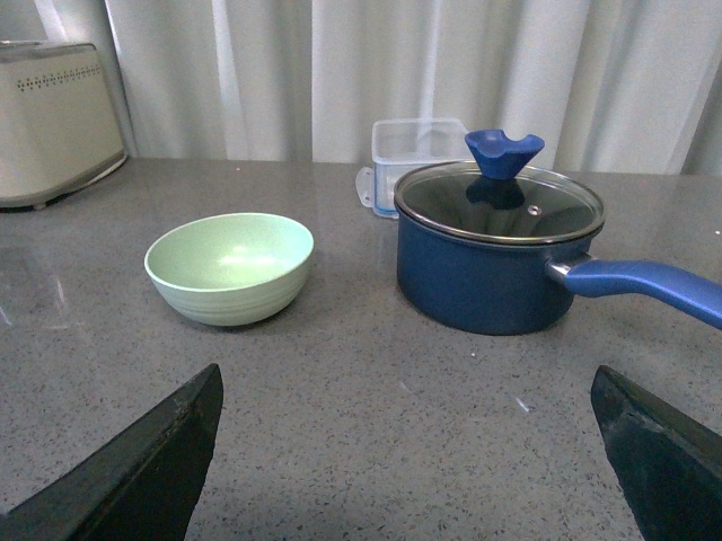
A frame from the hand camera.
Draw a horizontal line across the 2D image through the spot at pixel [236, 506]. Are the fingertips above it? yes
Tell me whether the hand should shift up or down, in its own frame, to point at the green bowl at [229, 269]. down
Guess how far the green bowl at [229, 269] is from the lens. approximately 418mm
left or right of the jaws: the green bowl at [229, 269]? left
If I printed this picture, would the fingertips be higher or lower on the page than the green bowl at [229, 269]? lower
